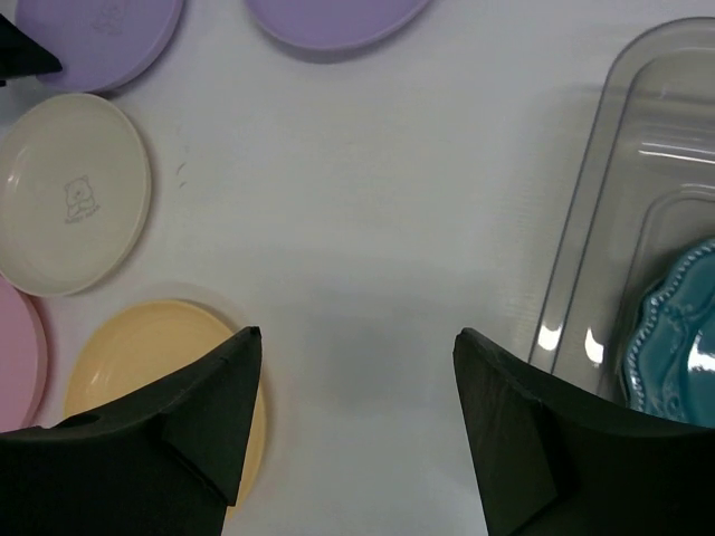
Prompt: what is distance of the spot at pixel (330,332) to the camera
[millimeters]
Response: 357 millimeters

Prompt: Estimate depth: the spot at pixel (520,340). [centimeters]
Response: 32.0 centimeters

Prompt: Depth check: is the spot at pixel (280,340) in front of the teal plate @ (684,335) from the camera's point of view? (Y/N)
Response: N

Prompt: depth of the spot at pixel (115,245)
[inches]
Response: 16.3 inches

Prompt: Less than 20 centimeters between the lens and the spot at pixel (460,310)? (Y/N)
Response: N

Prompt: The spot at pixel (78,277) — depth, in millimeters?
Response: 422 millimeters

